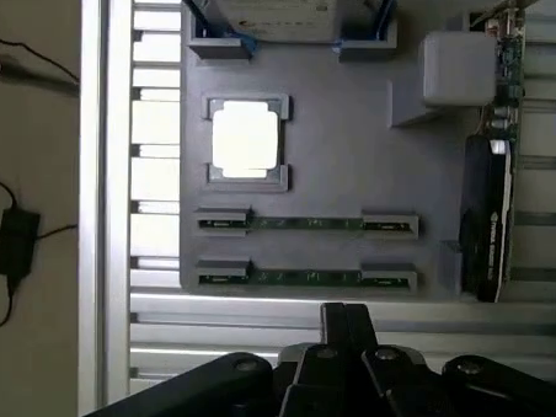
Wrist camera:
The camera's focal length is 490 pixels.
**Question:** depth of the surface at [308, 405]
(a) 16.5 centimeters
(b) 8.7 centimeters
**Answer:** b

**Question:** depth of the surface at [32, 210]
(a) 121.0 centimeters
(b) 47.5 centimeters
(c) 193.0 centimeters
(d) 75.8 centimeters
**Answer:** a

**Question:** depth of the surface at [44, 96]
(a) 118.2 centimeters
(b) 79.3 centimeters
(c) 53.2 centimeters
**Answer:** a

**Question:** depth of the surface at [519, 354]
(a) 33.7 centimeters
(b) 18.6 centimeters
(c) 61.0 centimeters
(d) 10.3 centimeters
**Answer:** a

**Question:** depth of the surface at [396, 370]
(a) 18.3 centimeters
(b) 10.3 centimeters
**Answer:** b

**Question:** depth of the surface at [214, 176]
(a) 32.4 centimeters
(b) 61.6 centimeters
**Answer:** a

